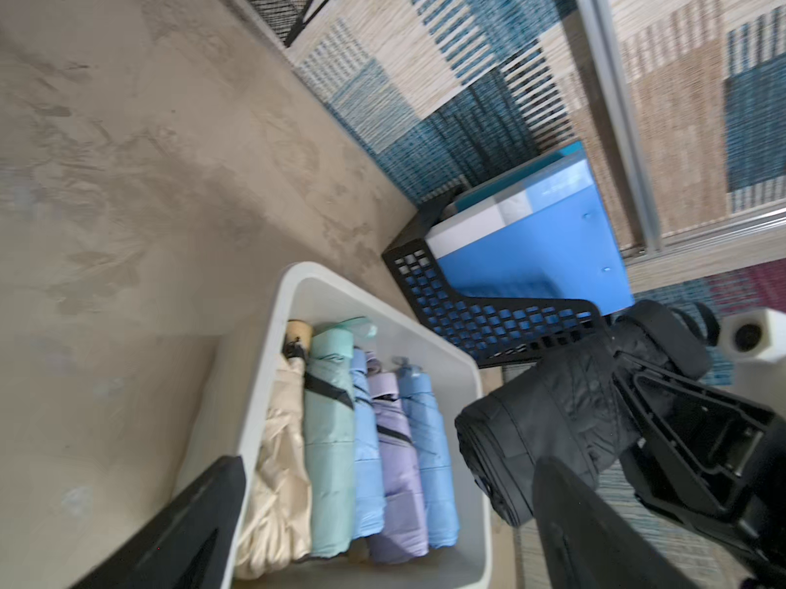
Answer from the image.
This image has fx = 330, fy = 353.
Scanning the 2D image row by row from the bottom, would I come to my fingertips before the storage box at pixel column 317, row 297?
yes
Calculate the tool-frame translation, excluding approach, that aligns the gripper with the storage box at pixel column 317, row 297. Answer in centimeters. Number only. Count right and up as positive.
(-6.2, -4.3)
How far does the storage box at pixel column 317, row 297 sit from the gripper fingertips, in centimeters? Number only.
19.2
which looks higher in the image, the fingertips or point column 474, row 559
the fingertips
